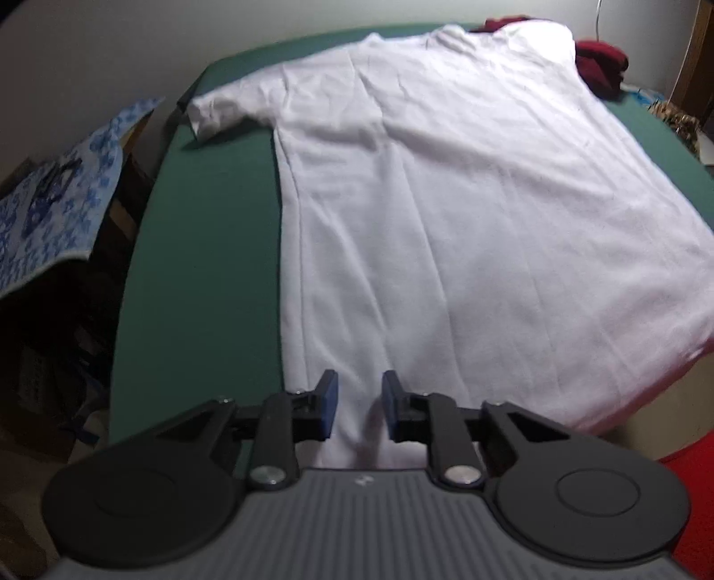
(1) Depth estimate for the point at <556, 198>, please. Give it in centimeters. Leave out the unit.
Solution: 24.8
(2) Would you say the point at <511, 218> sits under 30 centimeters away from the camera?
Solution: Yes.
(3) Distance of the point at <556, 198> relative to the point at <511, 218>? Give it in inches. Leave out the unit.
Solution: 2.3
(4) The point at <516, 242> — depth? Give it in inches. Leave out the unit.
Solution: 8.9
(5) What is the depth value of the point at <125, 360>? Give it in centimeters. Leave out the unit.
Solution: 20.4
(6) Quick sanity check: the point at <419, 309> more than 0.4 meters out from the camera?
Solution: No.
